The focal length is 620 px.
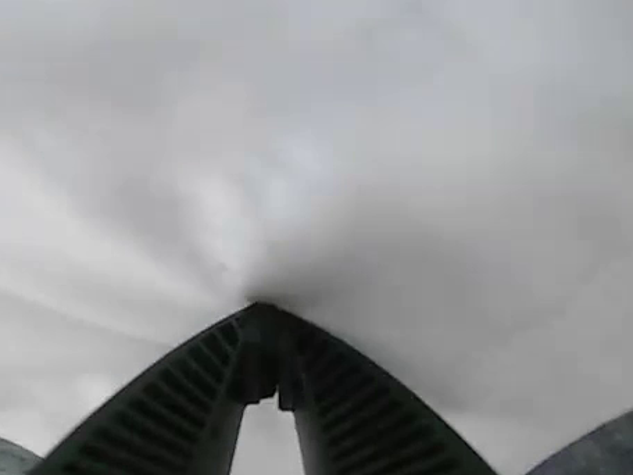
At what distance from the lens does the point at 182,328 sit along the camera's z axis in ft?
0.391

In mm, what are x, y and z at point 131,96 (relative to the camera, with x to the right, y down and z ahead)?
(-28, -21, 94)

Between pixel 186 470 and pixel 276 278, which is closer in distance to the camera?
pixel 186 470

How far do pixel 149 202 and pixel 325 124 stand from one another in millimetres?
33

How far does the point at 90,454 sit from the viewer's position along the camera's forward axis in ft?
0.289

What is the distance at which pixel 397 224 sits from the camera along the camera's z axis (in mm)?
100

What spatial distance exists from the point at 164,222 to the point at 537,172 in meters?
0.060

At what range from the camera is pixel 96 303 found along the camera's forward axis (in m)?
0.118

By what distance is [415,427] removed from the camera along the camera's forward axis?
9.4 cm

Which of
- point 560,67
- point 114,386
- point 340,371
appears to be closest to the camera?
point 560,67

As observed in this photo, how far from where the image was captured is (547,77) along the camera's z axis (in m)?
0.083

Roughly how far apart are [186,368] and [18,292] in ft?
0.128

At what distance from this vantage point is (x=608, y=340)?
10.8 cm

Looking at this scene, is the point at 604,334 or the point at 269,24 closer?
the point at 269,24

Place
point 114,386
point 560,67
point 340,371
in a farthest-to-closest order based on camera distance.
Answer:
point 114,386
point 340,371
point 560,67

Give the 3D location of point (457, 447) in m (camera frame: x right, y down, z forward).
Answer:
(0.020, 0.030, 0.090)

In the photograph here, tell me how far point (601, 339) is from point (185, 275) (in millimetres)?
73

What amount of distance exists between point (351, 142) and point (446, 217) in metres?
0.019

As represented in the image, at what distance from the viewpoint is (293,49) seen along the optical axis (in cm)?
8.6

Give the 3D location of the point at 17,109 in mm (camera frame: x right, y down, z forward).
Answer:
(-46, -20, 98)

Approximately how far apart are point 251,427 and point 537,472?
0.060m

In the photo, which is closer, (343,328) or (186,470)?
(186,470)

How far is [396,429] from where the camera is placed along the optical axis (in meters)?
0.094
